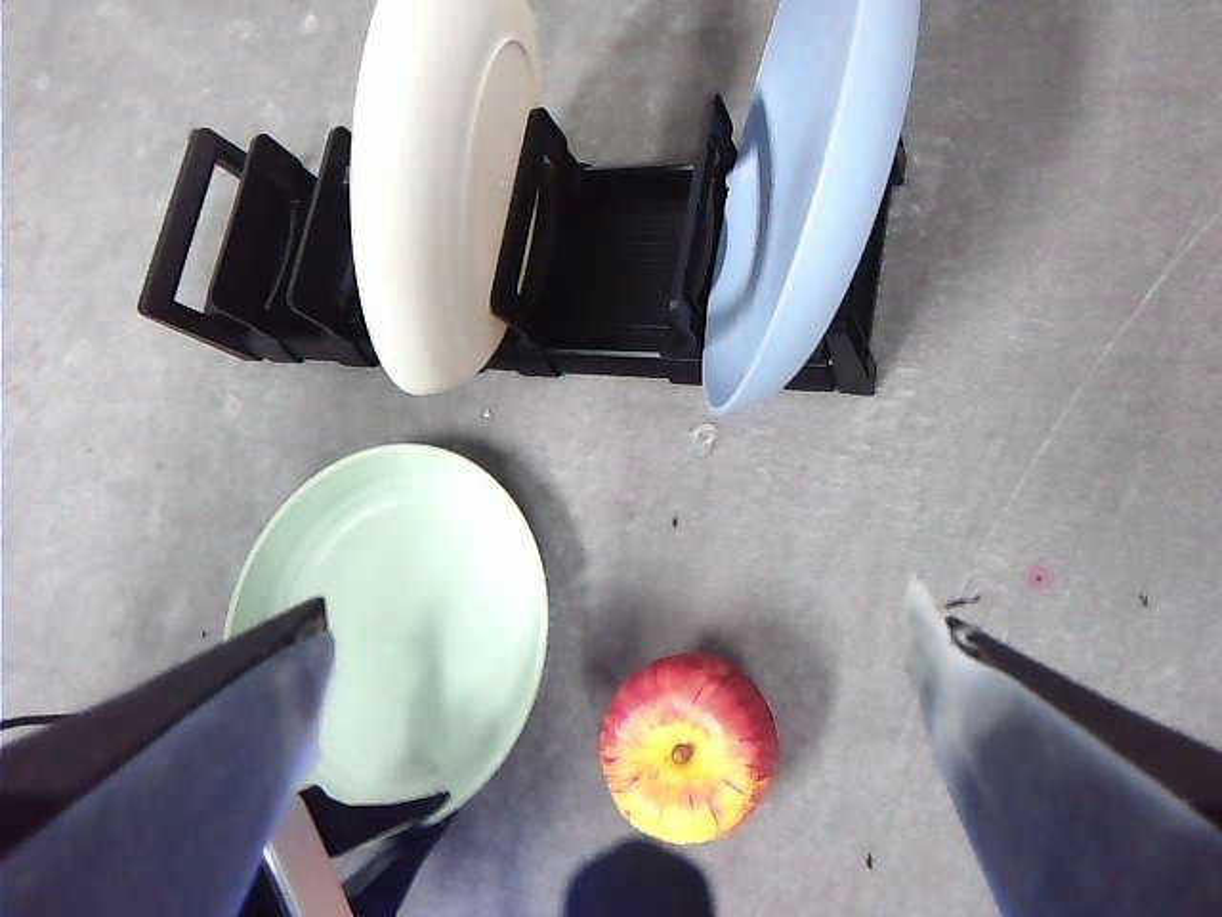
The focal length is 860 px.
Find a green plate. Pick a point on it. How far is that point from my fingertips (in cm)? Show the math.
Where the fingertips would meet: at (625, 622), depth ≈ 13.4 cm
Green plate: at (417, 549), depth ≈ 46.9 cm
Ahead = object depth - fingertip depth = 46.9 - 13.4 = 33.5 cm
Right of the fingertips ≈ -11.4 cm
Down from the fingertips ≈ 2.5 cm
Straight-line distance = √(ahead² + right² + down²) = √(33.5² + (-11.4)² + 2.5²) = 35.5 cm
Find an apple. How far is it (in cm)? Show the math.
Position in the image: (690, 746)
Edges: (647, 665), (729, 829)
Size in the image = √((729 - 647)² + (829 - 665)²) = 183 px
Real size ≈ 6.6 cm
Depth = focal length × real size / size in the image = 860 × 6.6 / 183 = 31.0 cm
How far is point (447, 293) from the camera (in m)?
0.340
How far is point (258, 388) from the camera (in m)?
0.548
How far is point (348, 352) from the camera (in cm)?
49.9
